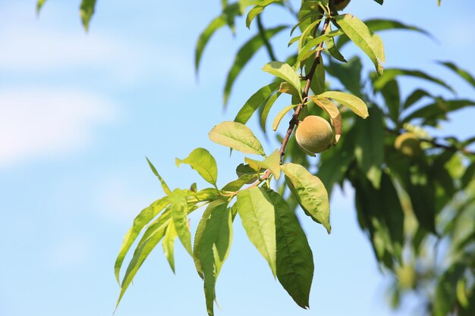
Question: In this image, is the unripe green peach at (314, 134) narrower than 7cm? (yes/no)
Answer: Yes

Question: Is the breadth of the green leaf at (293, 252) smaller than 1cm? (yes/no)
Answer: No

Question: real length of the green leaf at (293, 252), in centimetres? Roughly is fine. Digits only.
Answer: 10

